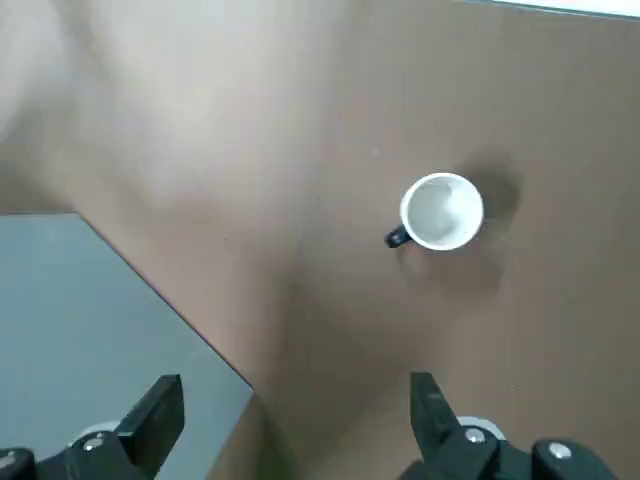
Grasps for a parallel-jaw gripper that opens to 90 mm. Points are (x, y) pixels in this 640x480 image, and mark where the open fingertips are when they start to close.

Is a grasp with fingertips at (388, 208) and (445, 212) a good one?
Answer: Yes

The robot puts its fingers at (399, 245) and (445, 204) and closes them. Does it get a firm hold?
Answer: Yes

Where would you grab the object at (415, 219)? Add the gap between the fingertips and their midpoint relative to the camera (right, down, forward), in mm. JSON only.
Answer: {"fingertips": [[437, 215], [441, 167]], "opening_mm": 61, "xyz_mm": [152, -65, 501]}

